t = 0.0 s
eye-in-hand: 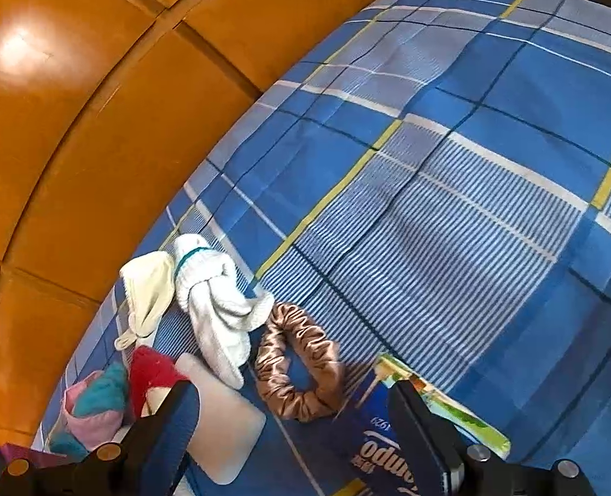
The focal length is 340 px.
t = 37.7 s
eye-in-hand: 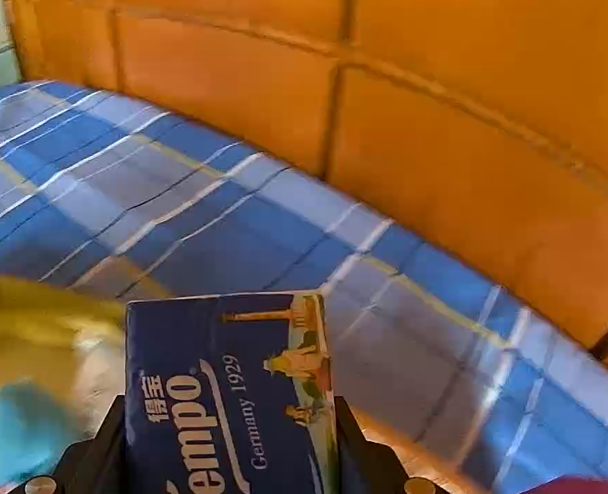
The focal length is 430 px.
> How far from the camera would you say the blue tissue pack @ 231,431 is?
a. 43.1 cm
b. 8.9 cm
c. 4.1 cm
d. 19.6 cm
b
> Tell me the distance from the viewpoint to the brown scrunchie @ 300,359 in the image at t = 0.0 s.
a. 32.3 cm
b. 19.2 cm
b
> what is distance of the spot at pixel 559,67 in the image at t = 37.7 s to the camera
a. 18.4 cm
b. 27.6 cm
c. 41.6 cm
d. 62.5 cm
b
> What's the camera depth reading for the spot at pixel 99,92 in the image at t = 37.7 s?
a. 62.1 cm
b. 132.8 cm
a
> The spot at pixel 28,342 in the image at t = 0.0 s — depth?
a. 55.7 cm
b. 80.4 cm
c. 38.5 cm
c
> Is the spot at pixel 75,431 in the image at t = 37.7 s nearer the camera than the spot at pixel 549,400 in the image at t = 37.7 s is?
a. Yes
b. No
a
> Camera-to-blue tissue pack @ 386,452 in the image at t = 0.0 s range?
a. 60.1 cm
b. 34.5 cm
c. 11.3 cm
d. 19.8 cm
c
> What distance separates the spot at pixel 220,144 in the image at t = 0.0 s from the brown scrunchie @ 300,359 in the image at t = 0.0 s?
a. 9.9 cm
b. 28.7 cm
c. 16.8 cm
b
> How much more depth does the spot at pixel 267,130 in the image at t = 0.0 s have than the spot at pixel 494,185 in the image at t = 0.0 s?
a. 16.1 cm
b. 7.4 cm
a
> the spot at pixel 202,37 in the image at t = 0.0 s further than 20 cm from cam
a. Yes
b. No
a
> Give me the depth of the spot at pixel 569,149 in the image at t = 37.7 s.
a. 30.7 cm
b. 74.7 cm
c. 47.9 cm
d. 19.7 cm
a
